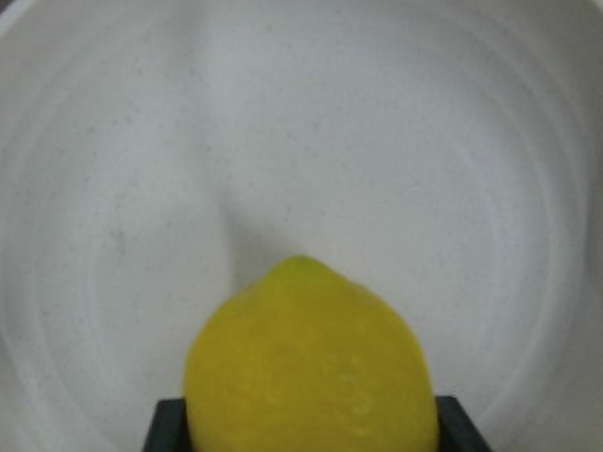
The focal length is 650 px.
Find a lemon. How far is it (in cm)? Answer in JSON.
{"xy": [312, 413], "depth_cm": 12.7}
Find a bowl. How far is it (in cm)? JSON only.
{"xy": [355, 74], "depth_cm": 16.5}
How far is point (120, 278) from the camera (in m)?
0.172
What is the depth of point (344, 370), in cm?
13.1
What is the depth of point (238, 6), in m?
0.155
